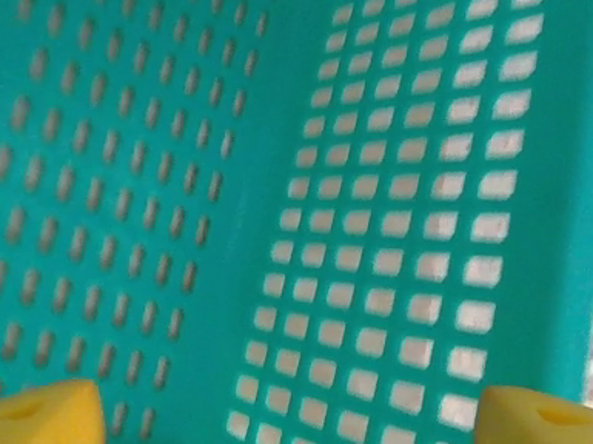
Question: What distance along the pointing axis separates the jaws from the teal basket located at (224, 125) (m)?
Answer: 0.119

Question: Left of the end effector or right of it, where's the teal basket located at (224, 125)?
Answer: left

